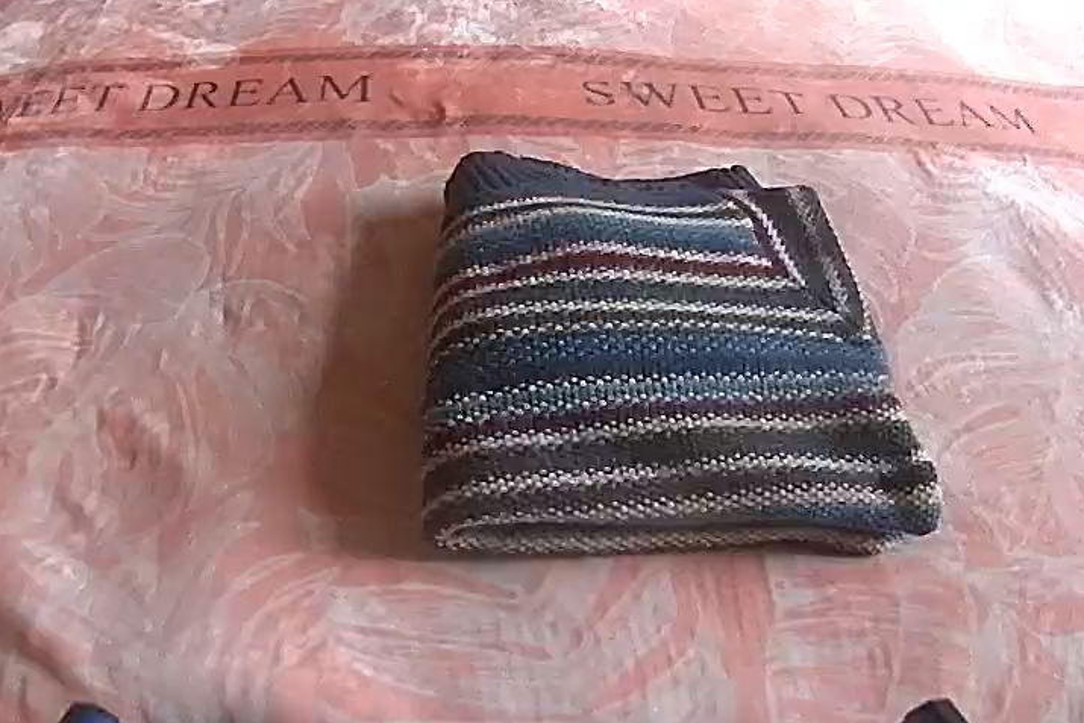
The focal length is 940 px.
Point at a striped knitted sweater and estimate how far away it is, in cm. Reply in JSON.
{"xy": [654, 363], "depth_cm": 45.8}
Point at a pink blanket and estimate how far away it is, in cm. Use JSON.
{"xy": [38, 403], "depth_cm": 52.8}
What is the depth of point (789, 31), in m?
0.803
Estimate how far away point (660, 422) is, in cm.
44.8
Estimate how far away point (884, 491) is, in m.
0.442
